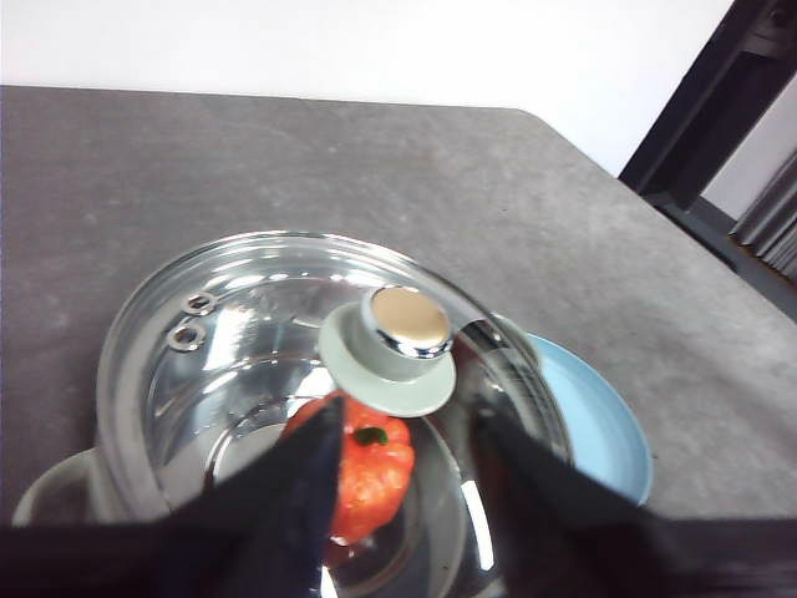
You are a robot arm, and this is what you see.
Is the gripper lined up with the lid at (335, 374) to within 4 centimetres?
No.
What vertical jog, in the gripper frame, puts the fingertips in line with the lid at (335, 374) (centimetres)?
4.8 centimetres down.
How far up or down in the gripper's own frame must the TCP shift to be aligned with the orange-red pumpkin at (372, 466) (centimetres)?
11.5 centimetres down.
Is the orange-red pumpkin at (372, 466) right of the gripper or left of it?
Left.
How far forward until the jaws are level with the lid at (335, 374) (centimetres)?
10.9 centimetres.
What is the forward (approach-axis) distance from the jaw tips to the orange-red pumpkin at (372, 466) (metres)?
0.134 metres.
